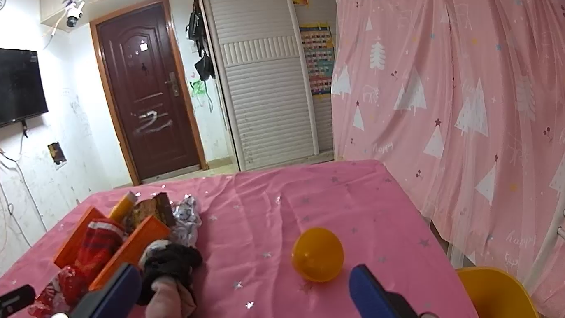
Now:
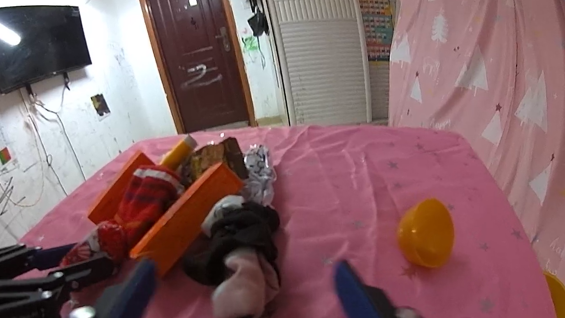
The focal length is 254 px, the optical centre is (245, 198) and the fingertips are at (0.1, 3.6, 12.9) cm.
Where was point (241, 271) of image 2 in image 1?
[160, 291]
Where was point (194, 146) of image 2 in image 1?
[135, 201]
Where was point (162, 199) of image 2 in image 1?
[110, 246]
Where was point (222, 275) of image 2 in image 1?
[151, 296]
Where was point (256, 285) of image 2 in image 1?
[172, 301]
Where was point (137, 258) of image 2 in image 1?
[94, 289]
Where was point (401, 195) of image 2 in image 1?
[308, 226]
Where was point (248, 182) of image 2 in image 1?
[175, 228]
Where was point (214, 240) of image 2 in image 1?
[145, 273]
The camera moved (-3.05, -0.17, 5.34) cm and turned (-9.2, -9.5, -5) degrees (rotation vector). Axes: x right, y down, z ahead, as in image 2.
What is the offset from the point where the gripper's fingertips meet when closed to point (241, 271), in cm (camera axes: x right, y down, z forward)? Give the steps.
In image 1: (160, 291)
Lens distortion: too large to triangulate
Depth ≈ 11.2 cm
Right of the camera = (x − centre x) × depth ÷ focal length = (241 − 245) × 11.2 ÷ 254 = -0.2 cm
Down from the camera = (y − centre y) × depth ÷ focal length = (271 − 198) × 11.2 ÷ 254 = 3.2 cm
Offset = (right, down, depth) − fingertips = (-0.2, 3.2, 11.2) − (0.1, 3.6, 12.9) = (-0.3, -0.4, -1.7) cm
Is that point where the fingertips would close? yes
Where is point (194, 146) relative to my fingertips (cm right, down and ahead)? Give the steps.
In image 1: (135, 201)
Lens distortion: too large to triangulate
Depth ≈ 24.9 cm
Right of the camera ≈ -5.1 cm
Down from the camera ≈ -5.3 cm
Offset = (right, down, depth) − fingertips = (-5.1, -5.3, 24.9) − (0.1, 3.6, 12.9) = (-5.2, -8.9, 12.0) cm
Is that point where the fingertips would close? no
